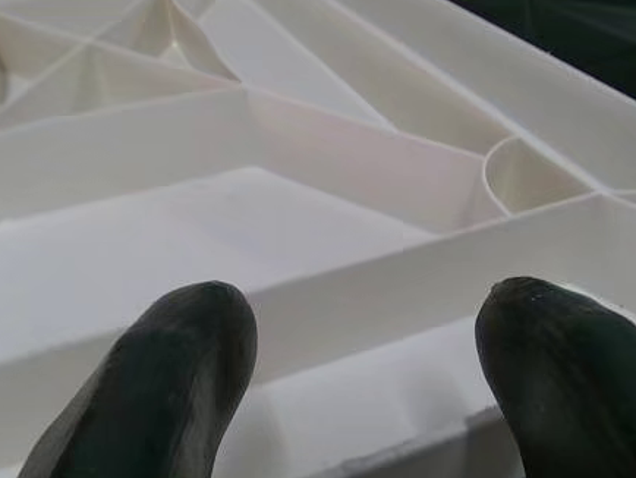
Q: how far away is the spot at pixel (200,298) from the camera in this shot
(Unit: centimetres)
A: 8.9 centimetres
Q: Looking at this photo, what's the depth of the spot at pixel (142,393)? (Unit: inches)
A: 2.5 inches
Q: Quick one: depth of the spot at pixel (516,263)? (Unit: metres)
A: 0.167 metres
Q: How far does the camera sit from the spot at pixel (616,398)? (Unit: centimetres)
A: 6.3 centimetres
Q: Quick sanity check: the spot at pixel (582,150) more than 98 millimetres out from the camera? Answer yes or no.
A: Yes
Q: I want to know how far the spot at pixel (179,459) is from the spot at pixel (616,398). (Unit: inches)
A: 1.8 inches
